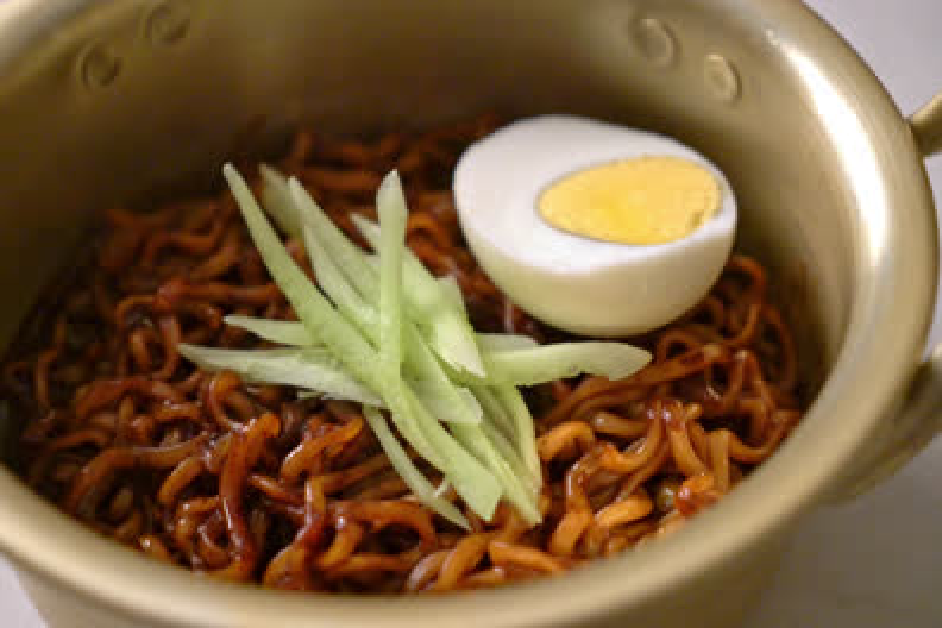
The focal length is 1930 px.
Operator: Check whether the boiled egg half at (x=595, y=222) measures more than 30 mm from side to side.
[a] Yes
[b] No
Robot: [a]
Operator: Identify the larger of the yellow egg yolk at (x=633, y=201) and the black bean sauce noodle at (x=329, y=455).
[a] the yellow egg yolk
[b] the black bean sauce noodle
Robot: [b]
